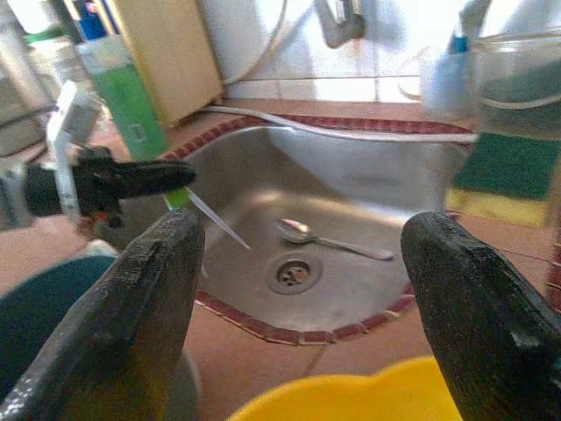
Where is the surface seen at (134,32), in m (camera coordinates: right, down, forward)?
(-0.217, -0.256, 0.522)

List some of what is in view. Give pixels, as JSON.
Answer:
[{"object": "thin utensil", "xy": [219, 222]}]

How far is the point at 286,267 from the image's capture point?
52.6 centimetres

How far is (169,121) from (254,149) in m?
0.15

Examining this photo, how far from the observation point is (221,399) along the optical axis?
0.674 feet

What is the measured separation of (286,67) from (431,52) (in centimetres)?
25.5

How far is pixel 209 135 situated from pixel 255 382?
45.3 centimetres

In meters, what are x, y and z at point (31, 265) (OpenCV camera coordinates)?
(-0.264, 0.064, 0.372)

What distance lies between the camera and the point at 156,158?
1.783 ft

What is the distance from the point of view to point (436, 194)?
1.459 feet

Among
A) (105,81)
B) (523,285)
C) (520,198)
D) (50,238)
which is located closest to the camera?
(523,285)

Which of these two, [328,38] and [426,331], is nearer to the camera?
[426,331]

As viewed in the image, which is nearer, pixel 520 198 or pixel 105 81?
pixel 520 198

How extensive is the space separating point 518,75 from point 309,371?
318 millimetres

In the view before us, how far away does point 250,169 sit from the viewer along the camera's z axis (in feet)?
2.05

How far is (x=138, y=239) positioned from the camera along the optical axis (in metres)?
0.08

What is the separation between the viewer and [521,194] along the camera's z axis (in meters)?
0.26

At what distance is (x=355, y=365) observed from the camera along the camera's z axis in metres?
0.20
